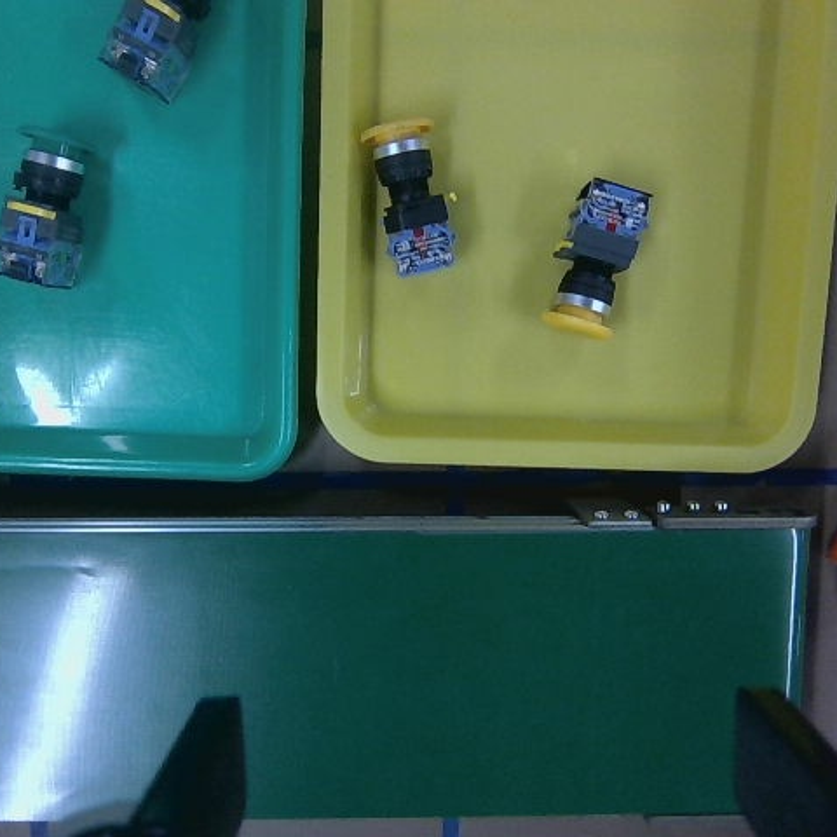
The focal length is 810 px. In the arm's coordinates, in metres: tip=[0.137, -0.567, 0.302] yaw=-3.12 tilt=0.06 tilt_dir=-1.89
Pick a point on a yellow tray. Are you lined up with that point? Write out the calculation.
Yellow tray: at (701, 103)
Where the gripper would land: (437, 490)
Error right in the picture: about 0.145 m
Error up in the picture: about 0.208 m
Picture right, in the arm's axes = (cos(yaw), sin(yaw)) = (cos(-3.12), sin(-3.12)) = (-1.000, -0.022)
Picture up, in the arm's axes = (-sin(yaw), cos(yaw)) = (0.022, -1.000)
Move = error right * picture right + error up * picture up = 0.145 * (-1.000, -0.022) + 0.208 * (0.022, -1.000) = (-0.140, -0.211) m
Target = tip + move = (0.137, -0.567) + (-0.140, -0.211) = (-0.003, -0.778) m
Length of the move = sqrt((-0.140)^2 + (-0.211)^2) = 0.253 m
Lined up (within 0.02 m)? 0.253 >= 0.02, so no
